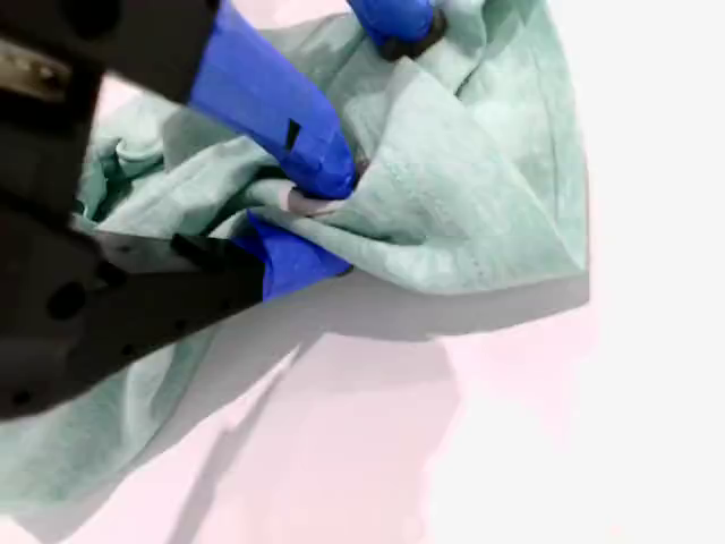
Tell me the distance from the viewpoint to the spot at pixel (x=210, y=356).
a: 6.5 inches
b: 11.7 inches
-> a: 6.5 inches
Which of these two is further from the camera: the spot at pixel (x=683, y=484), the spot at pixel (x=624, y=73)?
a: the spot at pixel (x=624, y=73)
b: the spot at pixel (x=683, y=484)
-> a: the spot at pixel (x=624, y=73)
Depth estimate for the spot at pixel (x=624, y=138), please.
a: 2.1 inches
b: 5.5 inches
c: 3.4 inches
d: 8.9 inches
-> b: 5.5 inches
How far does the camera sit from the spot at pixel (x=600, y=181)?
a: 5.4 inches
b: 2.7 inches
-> a: 5.4 inches
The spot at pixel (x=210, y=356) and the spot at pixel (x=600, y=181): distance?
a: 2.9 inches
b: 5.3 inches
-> b: 5.3 inches
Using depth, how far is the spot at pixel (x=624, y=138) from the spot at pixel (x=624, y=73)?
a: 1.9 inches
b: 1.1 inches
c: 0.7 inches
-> b: 1.1 inches
